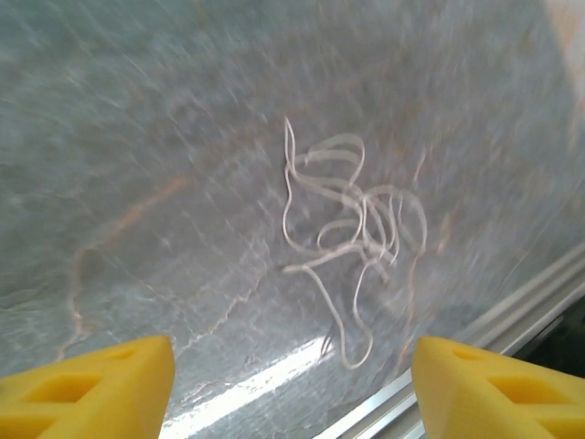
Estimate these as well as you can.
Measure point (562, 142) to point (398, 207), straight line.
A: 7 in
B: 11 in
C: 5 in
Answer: B: 11 in
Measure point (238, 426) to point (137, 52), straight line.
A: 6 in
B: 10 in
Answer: B: 10 in
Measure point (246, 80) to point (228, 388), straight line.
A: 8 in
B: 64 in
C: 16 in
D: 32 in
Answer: A: 8 in
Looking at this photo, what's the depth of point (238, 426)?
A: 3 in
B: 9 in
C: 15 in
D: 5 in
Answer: B: 9 in
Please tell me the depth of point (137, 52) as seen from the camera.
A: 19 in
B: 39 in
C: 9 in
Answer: C: 9 in
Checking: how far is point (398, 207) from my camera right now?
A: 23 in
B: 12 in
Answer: B: 12 in
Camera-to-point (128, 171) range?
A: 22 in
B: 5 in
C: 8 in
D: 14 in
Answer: C: 8 in
